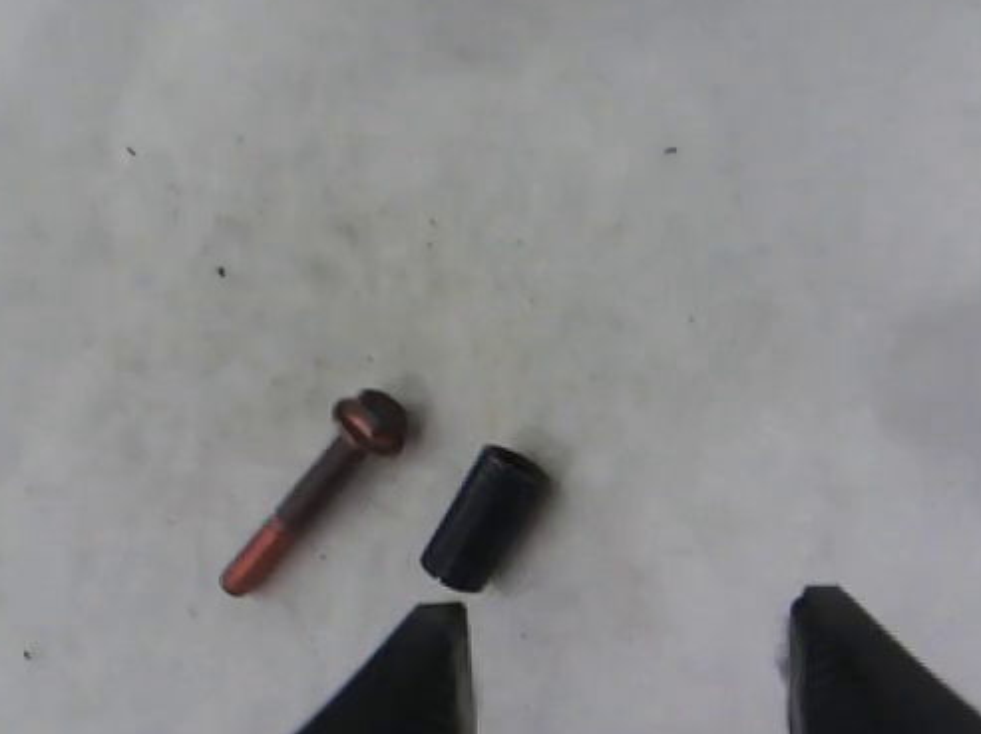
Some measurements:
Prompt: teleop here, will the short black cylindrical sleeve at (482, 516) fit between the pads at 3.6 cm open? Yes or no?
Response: Yes

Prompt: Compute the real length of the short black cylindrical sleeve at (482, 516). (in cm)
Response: Approximately 3.4 cm

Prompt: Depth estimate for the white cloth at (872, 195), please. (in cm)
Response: Approximately 20.4 cm

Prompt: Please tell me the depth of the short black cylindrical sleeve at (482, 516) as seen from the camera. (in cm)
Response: Approximately 21.8 cm

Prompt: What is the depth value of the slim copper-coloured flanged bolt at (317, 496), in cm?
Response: Approximately 24.6 cm

